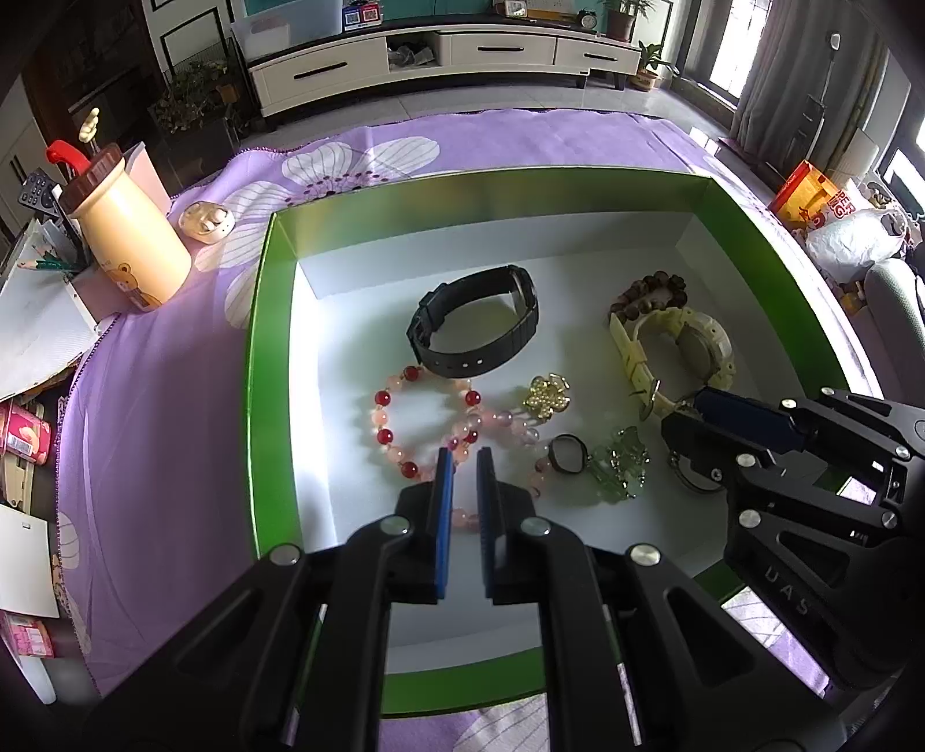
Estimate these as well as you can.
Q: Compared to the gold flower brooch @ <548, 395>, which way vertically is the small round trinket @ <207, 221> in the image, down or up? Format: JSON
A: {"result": "up"}
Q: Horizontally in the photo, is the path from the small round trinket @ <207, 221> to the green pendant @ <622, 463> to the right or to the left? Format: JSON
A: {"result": "right"}
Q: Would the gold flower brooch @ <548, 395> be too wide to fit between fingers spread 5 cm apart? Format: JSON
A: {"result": false}
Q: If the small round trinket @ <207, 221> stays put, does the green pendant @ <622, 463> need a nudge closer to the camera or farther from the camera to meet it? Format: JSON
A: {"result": "farther"}
